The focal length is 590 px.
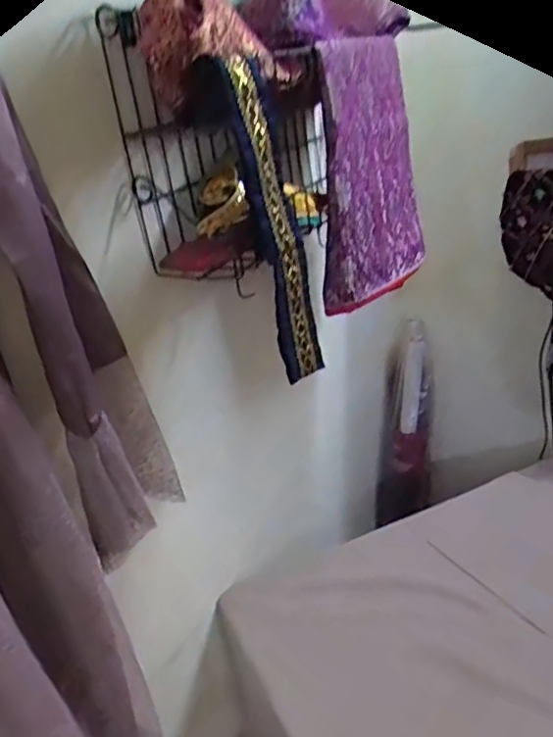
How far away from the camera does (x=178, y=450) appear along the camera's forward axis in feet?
2.540

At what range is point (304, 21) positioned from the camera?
61.3 cm

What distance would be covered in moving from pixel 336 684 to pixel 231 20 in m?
0.671

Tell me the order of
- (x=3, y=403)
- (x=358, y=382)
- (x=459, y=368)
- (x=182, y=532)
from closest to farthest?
(x=3, y=403) < (x=182, y=532) < (x=358, y=382) < (x=459, y=368)

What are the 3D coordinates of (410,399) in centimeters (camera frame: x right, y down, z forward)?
(25.2, 5.8, 111.3)

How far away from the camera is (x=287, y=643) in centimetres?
69.9

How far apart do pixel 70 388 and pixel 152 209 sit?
8.79 inches

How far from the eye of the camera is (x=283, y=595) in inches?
30.03

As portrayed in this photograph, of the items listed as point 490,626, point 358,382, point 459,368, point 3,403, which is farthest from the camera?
point 459,368

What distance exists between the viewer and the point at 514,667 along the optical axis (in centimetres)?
62.4

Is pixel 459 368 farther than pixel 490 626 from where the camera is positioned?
Yes

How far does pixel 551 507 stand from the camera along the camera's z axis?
785 mm

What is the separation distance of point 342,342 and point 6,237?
0.716m

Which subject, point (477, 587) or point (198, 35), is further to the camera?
point (477, 587)

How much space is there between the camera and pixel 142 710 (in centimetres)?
60.2

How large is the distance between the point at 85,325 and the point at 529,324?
30.52 inches

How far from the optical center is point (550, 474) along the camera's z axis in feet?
2.746

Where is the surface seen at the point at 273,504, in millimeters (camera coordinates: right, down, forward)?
(-5, 189, 825)

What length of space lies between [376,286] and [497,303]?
1.252 feet

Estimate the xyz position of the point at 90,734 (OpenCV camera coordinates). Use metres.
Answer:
(-0.174, 0.344, 0.555)

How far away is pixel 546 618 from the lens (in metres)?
0.657

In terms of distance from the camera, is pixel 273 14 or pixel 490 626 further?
pixel 490 626

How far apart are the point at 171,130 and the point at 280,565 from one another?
56.1cm
